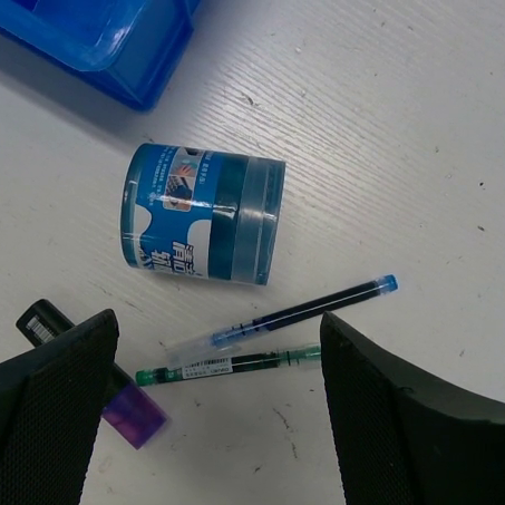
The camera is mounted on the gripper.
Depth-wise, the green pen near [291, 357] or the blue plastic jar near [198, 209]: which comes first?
Of the green pen near [291, 357] and the blue plastic jar near [198, 209], the shallower in depth is the blue plastic jar.
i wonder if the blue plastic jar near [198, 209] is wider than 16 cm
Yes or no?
No
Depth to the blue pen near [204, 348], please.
The blue pen near [204, 348] is at a depth of 26.1 cm.
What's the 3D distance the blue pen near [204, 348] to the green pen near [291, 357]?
As the crow flies, the blue pen near [204, 348] to the green pen near [291, 357] is 5.2 cm.
